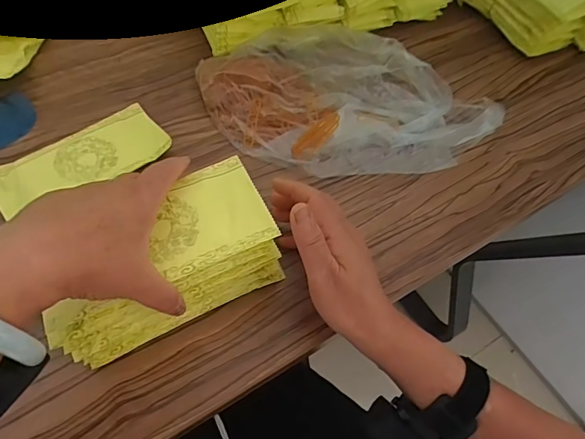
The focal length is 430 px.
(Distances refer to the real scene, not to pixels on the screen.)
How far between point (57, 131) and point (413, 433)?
473 millimetres

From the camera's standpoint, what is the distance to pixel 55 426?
0.32 meters

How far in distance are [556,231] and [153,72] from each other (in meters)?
0.68

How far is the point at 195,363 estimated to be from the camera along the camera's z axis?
0.35 m

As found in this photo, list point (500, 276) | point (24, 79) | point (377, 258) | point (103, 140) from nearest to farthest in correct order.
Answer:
point (377, 258) < point (103, 140) < point (24, 79) < point (500, 276)

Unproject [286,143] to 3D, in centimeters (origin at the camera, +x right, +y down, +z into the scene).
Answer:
(-0.7, -8.4, 47.4)

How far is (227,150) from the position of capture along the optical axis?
1.573ft

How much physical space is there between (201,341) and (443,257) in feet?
0.79

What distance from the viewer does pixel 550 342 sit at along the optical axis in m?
1.09

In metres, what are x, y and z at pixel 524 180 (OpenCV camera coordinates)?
(0.259, -0.044, 0.478)

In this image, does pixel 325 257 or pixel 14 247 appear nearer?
pixel 14 247

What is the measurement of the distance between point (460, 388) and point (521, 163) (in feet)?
0.97

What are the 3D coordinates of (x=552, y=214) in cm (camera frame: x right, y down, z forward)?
(43.3, -0.8, 71.3)

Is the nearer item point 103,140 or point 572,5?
point 103,140

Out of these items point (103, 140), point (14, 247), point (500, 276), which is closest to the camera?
point (14, 247)

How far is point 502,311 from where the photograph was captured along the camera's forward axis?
3.780 feet

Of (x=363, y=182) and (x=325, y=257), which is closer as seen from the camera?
(x=325, y=257)

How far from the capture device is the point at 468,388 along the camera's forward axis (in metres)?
0.33

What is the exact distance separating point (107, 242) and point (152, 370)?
144 millimetres

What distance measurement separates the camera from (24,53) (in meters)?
0.52

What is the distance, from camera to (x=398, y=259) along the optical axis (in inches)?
16.26

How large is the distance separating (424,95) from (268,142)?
20.1 centimetres

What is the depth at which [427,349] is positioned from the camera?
315mm
